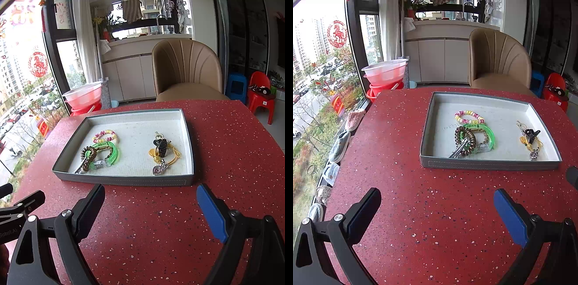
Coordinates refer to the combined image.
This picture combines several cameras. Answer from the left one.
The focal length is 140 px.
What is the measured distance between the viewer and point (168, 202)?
20.2 cm

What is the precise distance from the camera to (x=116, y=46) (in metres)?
1.21

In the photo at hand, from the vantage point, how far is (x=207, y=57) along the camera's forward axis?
77.7 centimetres

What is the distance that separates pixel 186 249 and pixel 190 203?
77 mm

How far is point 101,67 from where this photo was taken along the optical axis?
1.33 meters

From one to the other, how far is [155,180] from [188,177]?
0.175ft

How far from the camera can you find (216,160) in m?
0.25

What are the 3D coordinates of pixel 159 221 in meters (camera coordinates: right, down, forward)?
(0.025, 0.121, 0.179)

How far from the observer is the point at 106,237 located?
169 mm

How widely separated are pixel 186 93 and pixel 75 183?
80.1 cm

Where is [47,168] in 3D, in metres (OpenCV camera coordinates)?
(-0.272, 0.068, 0.307)

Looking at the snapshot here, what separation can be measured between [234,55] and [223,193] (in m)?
2.02

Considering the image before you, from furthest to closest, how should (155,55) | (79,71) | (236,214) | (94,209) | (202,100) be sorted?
(79,71)
(155,55)
(202,100)
(94,209)
(236,214)

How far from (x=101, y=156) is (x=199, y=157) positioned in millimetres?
217

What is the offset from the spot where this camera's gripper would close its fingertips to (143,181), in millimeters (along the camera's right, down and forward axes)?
(-8, 21, 90)

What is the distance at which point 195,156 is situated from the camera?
262 millimetres

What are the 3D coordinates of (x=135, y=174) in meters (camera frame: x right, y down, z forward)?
(-0.013, 0.061, 0.252)

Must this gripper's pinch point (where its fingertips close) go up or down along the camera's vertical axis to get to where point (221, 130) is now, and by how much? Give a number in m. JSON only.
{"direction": "up", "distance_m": 0.077}

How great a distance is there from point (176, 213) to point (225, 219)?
0.14m

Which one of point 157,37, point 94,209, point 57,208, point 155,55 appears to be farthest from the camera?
point 157,37

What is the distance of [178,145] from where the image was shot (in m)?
0.29

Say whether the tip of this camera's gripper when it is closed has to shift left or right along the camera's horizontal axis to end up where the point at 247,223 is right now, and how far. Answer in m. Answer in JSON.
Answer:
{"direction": "right", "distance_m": 0.053}

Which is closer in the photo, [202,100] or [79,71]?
[202,100]

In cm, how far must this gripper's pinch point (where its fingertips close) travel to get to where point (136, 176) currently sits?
8.4

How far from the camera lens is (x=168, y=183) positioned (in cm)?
21.4

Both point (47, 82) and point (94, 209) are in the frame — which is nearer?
point (94, 209)

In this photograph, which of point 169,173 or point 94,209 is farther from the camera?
point 169,173
